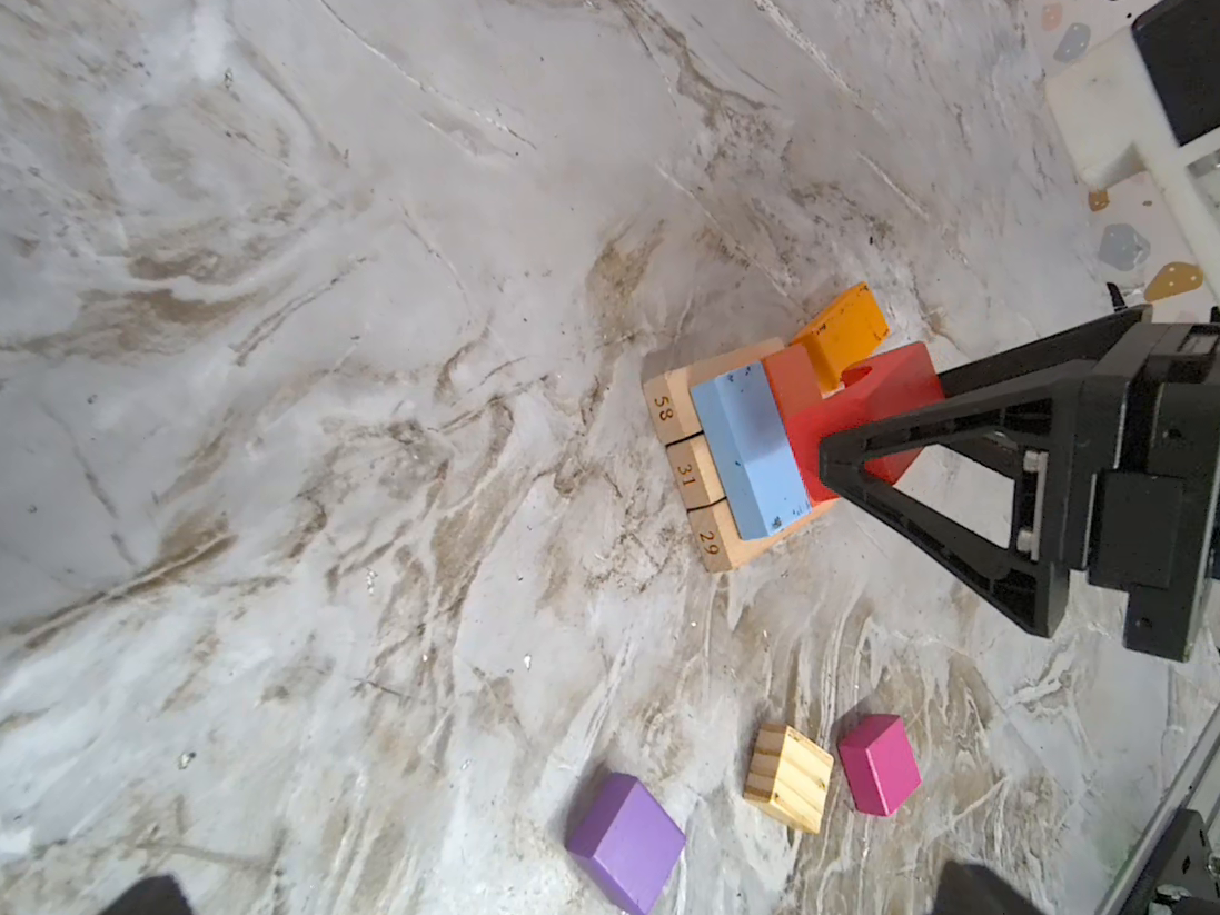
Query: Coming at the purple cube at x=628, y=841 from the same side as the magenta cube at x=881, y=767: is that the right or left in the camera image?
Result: right
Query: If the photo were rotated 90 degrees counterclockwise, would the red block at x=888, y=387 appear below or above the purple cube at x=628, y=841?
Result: above
